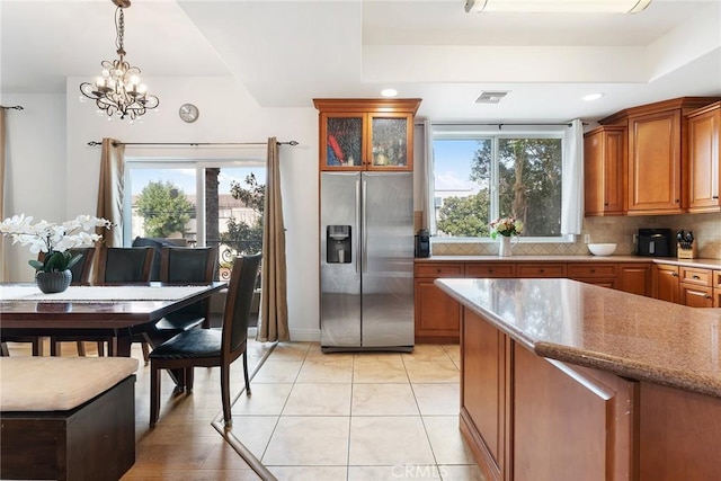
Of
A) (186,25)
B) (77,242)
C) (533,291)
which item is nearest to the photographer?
(533,291)

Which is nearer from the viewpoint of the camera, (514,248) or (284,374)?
(284,374)

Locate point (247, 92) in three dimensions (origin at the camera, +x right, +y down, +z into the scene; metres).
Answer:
(-1.26, -1.64, 3.99)

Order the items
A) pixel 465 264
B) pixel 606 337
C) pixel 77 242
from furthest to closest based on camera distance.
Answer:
1. pixel 465 264
2. pixel 77 242
3. pixel 606 337

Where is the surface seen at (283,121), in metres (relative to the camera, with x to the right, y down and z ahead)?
(-0.86, -1.32, 3.98)

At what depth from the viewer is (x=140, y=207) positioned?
4164mm

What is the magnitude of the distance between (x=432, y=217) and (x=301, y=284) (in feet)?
5.55

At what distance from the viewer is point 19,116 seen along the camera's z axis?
423 cm

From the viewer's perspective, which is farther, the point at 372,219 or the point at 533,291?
the point at 372,219

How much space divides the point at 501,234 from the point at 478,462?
9.06ft

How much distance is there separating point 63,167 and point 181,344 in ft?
11.3

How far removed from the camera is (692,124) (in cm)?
347

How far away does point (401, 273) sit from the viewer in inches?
141

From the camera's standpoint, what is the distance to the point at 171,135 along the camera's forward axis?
3.98 meters

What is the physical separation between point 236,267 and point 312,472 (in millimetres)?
1162

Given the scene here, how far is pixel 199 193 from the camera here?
408 cm

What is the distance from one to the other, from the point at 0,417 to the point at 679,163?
526 cm

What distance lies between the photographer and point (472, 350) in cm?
196

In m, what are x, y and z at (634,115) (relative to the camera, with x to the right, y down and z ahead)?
(2.88, -1.31, 3.77)

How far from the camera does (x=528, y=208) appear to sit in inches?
175

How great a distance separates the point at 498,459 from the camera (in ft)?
5.18

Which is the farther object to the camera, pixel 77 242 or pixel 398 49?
pixel 398 49

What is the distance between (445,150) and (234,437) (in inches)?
147
